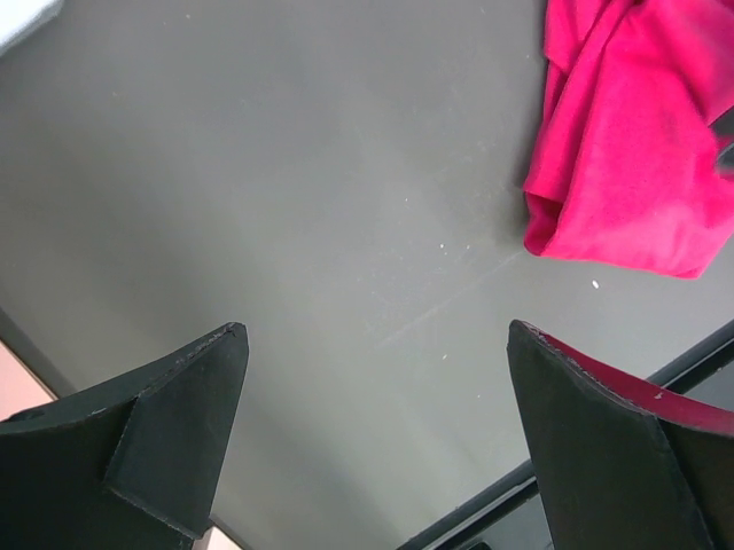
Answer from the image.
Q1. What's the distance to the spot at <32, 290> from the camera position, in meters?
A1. 0.29 meters or so.

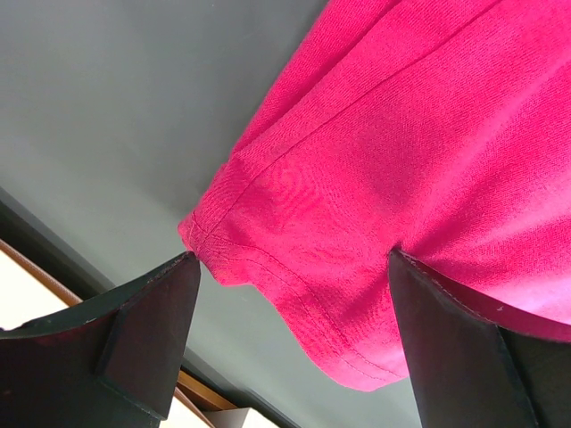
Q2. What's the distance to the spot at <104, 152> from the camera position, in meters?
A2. 0.15 meters or so.

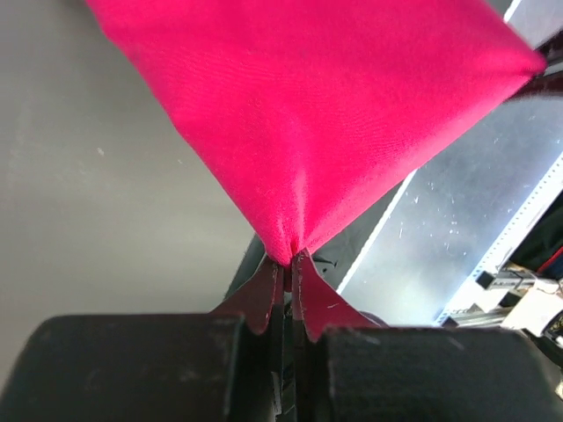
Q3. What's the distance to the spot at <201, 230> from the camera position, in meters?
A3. 0.29 meters or so.

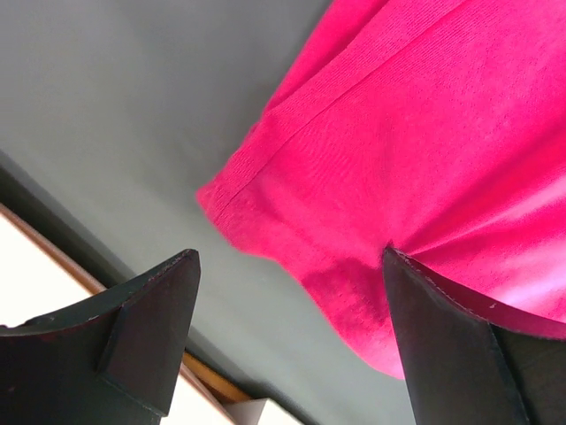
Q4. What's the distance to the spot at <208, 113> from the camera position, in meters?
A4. 0.13 meters or so.

